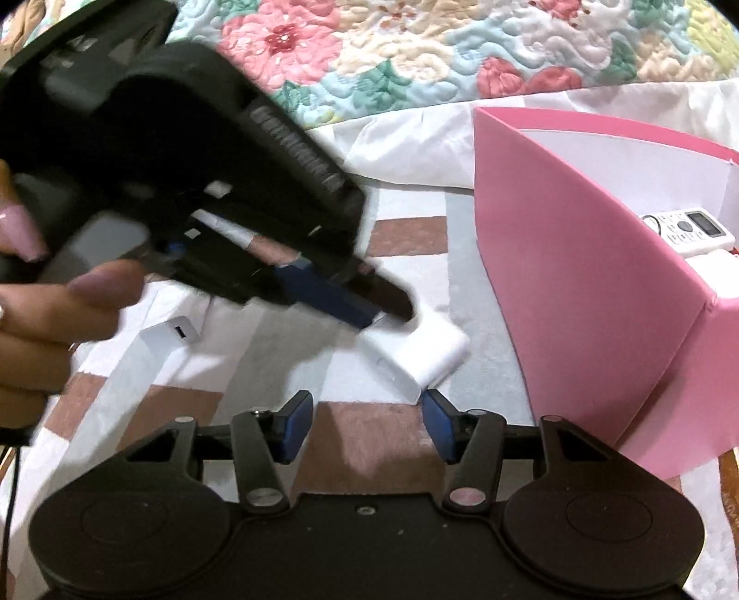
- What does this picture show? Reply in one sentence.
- A hand holds a black gripper that reaches toward a small white block-shaped object on a patterned cloth, next to an open pink box with white items inside.
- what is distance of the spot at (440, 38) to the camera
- 0.241 m
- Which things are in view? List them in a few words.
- Black grippers, hand, white block-shaped objects, pink box, remote, floral quilt, patterned cloth
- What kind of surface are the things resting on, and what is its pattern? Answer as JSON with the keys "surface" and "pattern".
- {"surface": "cloth", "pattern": "white, grey and brown blocks"}
